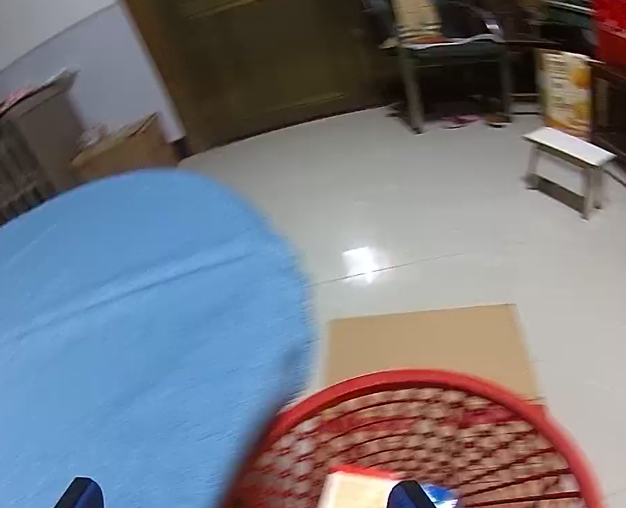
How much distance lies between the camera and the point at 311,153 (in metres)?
2.150

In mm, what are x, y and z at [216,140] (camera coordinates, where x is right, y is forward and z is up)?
(-586, 2620, 756)

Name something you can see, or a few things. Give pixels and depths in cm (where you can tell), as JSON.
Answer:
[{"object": "white stool", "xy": [569, 158], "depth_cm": 127.1}, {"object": "red mesh basket", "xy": [516, 465]}, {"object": "box", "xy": [350, 500], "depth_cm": 24.4}]

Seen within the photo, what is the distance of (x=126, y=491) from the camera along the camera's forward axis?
0.178 metres

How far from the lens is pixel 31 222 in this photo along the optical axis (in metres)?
0.614

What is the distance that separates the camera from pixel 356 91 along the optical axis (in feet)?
8.352

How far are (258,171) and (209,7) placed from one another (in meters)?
1.105

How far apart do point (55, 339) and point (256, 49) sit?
2.417 metres

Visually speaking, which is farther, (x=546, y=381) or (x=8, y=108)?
(x=8, y=108)

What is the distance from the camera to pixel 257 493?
233 mm

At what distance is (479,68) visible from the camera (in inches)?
90.68

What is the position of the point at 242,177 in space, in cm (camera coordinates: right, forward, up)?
(-34.4, 211.9, 40.0)

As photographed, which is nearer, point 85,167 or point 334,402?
point 334,402

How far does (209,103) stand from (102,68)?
2.312ft

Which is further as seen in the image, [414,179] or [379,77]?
[379,77]

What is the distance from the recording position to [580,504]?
177mm

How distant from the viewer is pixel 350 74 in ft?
8.149

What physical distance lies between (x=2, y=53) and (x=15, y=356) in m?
2.690
